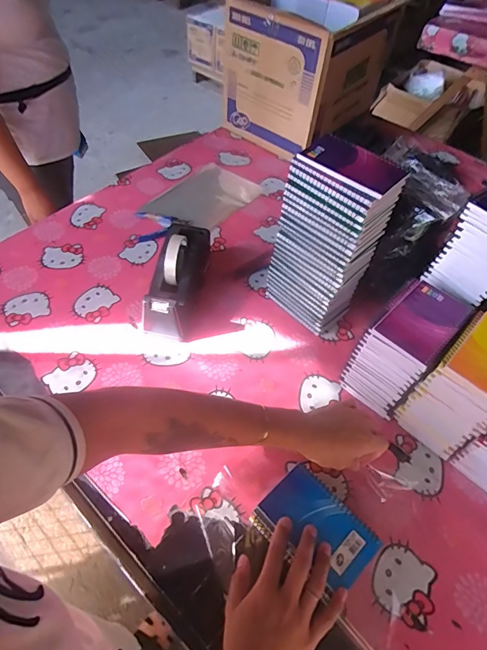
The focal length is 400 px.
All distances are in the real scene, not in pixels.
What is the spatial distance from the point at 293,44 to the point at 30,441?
3.178ft

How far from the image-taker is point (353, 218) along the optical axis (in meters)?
0.54

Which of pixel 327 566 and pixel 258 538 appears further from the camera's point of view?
pixel 258 538

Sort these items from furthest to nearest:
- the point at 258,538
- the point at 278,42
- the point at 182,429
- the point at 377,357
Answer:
the point at 278,42
the point at 377,357
the point at 258,538
the point at 182,429

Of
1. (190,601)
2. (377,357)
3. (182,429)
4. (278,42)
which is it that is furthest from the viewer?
(278,42)

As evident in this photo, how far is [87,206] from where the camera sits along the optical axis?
89.1 cm

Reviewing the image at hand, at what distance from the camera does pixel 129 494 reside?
1.771ft

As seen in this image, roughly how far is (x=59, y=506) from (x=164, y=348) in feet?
3.32

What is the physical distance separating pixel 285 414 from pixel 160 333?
0.29 m

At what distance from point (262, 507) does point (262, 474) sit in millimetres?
75

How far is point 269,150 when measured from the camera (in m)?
1.11

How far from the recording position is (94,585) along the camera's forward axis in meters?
1.23

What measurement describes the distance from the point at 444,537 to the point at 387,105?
2527mm

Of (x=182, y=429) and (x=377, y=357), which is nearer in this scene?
(x=182, y=429)

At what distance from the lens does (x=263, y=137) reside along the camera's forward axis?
1.13 m

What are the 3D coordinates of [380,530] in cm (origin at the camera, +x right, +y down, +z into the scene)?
(18.2, 27.6, 54.1)

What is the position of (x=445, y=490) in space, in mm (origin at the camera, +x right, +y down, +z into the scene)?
(285, 236, 577)

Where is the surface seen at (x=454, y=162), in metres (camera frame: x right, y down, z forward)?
(0.564, -0.435, 1.108)

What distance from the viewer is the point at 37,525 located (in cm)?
128.7

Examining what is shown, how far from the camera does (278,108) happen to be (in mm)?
1016

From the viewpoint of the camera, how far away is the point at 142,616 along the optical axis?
3.827 ft

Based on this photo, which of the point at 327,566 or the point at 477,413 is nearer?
the point at 327,566

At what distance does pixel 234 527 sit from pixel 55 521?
1.08m
